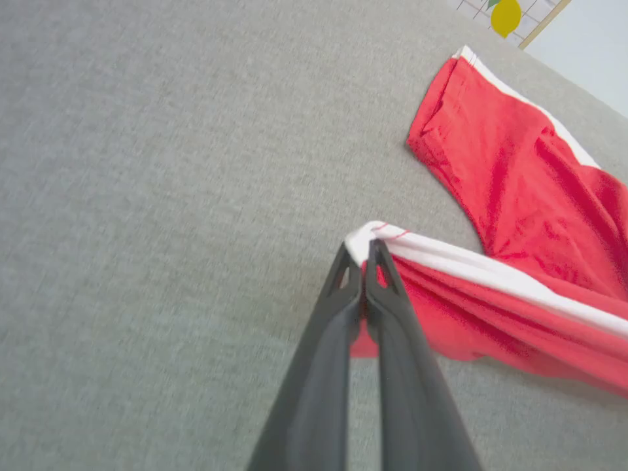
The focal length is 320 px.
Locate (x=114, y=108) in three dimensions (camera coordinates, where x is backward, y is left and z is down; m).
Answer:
(-0.178, 0.105, -0.067)

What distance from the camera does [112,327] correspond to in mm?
150

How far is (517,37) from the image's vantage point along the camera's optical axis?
695 millimetres

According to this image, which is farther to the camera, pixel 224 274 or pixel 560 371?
pixel 560 371

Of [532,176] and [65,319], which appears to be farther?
[532,176]

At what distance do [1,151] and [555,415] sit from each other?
0.350 meters

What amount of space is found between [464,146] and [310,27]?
5.76 inches

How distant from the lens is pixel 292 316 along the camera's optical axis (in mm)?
170

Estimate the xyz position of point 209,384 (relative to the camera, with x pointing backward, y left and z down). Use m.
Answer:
(-0.152, 0.046, 0.067)

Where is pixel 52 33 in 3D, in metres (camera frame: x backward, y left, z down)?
(-0.182, 0.144, -0.111)

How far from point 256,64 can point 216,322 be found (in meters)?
0.160

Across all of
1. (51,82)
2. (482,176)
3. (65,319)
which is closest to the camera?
(65,319)

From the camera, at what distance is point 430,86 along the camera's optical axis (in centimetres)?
25.1

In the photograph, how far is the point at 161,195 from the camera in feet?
0.559

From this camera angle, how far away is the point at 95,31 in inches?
7.44

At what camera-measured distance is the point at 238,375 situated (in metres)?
0.155

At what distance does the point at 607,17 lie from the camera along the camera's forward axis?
72.4 centimetres

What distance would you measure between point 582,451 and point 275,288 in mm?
234

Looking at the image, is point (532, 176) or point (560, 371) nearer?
point (560, 371)

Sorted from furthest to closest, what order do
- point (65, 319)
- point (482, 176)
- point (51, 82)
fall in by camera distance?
point (482, 176)
point (51, 82)
point (65, 319)

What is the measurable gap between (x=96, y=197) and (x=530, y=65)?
0.423m

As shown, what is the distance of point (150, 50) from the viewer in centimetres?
19.3

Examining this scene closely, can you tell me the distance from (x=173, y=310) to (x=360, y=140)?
0.485 ft
